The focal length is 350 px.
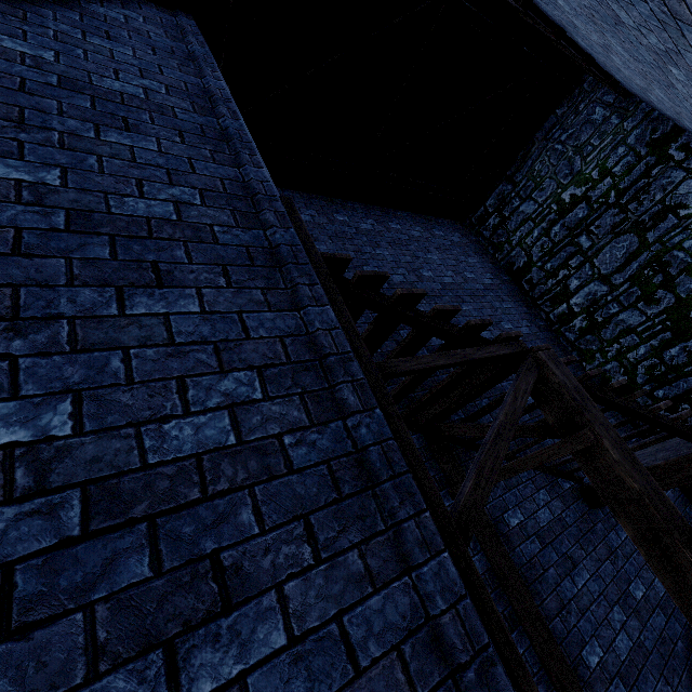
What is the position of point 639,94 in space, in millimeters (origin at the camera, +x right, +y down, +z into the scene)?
(5210, -4462, 6141)

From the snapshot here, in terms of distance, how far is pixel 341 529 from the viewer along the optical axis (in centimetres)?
152

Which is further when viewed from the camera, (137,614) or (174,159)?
(174,159)

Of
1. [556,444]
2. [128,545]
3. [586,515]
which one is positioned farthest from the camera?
[586,515]

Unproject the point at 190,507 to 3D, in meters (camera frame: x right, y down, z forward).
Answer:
(-0.59, 0.62, 1.32)

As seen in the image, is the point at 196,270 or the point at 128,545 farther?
the point at 196,270

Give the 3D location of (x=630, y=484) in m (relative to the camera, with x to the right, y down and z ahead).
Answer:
(2.33, 1.14, 2.83)

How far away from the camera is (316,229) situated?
6465mm

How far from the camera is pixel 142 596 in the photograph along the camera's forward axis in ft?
3.68

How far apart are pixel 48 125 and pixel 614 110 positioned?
9.52 meters

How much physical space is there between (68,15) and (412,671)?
5.27 metres

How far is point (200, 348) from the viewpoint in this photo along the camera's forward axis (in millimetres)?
1730

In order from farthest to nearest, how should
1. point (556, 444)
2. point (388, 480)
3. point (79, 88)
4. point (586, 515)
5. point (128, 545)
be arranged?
point (586, 515), point (556, 444), point (79, 88), point (388, 480), point (128, 545)

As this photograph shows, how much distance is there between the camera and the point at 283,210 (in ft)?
8.78

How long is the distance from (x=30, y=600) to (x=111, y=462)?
42 cm

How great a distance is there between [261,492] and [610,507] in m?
3.12

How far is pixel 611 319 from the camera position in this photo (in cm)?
745

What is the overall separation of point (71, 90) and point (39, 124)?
58 centimetres

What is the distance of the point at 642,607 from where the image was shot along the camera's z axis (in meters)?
4.62

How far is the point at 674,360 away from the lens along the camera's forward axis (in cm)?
668

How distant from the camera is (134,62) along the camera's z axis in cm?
309

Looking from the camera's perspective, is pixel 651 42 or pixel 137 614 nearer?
pixel 137 614

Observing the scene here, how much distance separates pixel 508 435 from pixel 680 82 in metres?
3.68
